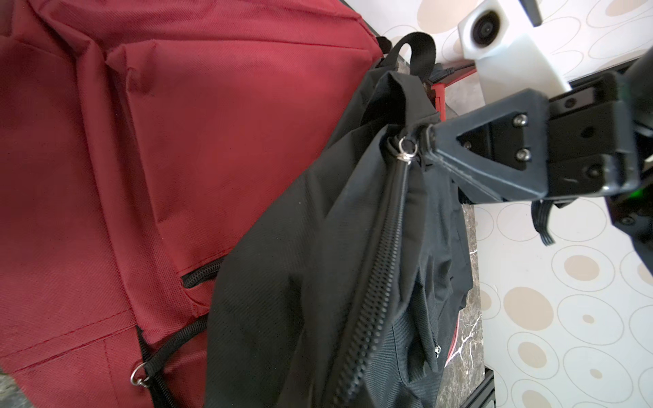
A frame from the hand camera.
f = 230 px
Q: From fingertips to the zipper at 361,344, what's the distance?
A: About 2.6 cm
